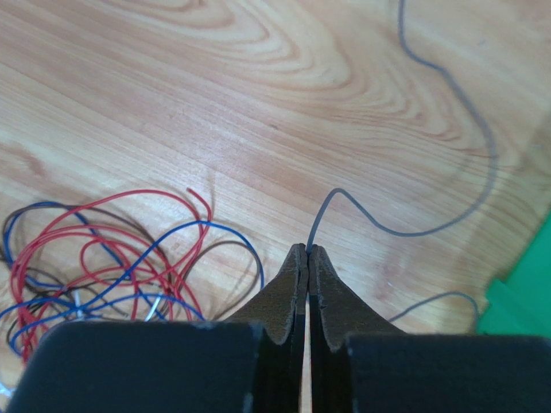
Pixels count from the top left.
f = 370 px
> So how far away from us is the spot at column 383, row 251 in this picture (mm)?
224 mm
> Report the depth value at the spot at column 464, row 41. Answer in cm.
19.3 cm
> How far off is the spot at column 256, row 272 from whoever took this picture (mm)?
227 mm
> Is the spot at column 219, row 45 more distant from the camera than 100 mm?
yes
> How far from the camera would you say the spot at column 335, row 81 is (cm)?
19.9 cm
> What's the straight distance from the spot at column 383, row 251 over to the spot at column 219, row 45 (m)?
0.149 m
